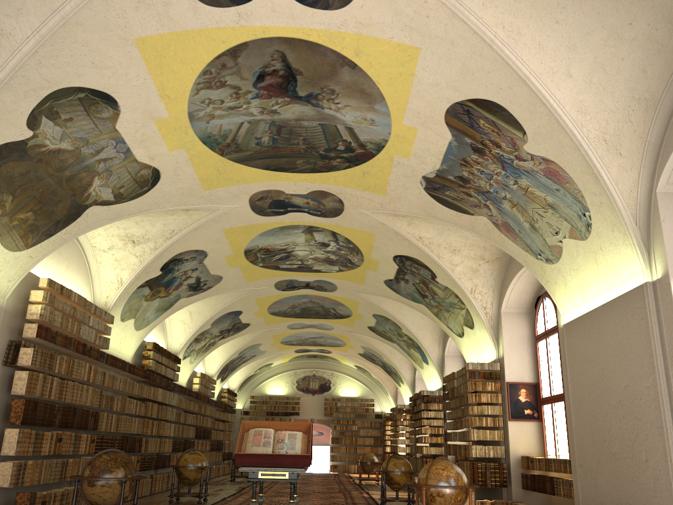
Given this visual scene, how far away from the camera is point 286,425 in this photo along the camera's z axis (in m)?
10.3

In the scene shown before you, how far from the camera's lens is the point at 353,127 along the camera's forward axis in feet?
36.6

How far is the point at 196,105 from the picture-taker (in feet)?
34.2

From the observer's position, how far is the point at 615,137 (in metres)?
8.48

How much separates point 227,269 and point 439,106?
11.1 m

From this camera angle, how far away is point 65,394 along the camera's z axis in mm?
13011

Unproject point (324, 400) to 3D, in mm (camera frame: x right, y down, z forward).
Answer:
(-842, 9452, 40337)

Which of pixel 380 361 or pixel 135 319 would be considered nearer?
pixel 135 319

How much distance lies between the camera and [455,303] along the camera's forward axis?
17275 mm

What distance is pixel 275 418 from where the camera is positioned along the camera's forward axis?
39099 millimetres

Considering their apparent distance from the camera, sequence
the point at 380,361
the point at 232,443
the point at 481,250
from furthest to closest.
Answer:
the point at 232,443 > the point at 380,361 > the point at 481,250

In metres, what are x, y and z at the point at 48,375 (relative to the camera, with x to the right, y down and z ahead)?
(-6.49, 2.50, 13.13)

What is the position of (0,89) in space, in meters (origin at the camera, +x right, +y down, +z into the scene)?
(-4.81, -2.49, 8.34)

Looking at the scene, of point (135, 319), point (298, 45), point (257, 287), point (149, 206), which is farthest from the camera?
point (257, 287)

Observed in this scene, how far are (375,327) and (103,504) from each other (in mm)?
17661

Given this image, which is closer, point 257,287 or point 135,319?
point 135,319

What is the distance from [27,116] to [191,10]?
314 centimetres

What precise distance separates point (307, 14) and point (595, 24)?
12.8 feet

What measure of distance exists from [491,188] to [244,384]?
3195 centimetres

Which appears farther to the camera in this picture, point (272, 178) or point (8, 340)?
point (272, 178)

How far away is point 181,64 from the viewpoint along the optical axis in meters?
9.31

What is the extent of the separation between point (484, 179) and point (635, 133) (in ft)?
9.91

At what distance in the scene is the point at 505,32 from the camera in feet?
25.6
